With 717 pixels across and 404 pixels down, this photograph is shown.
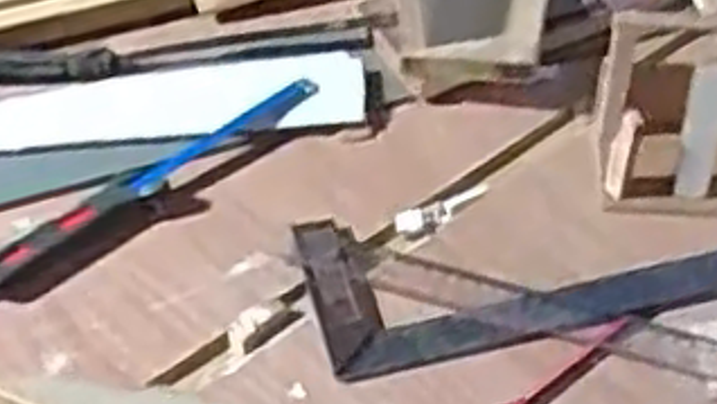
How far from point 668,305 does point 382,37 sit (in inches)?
10.85

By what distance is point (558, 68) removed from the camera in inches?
33.54

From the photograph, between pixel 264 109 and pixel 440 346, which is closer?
pixel 440 346

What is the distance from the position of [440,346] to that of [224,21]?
0.315 meters

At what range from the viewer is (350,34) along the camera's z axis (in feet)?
2.859

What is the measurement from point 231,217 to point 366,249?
3.41 inches

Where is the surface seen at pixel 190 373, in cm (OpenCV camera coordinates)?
(-9.2, 9.5, 70.7)

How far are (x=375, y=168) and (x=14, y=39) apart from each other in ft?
0.881

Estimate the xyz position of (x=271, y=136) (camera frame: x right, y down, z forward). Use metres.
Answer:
(-0.054, -0.041, 0.823)

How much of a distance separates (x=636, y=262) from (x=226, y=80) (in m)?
0.301

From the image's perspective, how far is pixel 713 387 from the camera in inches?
26.66

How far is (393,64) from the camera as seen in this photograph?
84.0 cm

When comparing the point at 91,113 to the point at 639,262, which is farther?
the point at 91,113

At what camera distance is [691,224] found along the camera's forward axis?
755 mm

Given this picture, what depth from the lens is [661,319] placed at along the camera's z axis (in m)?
0.706

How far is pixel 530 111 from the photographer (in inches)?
32.89

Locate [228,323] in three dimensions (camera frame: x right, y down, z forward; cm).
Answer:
(-7.3, 6.9, 72.4)

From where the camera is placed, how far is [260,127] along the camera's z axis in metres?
0.826

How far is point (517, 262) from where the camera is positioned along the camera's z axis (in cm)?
73.9

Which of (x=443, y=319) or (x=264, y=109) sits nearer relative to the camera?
(x=443, y=319)

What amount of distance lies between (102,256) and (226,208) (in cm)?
7.8
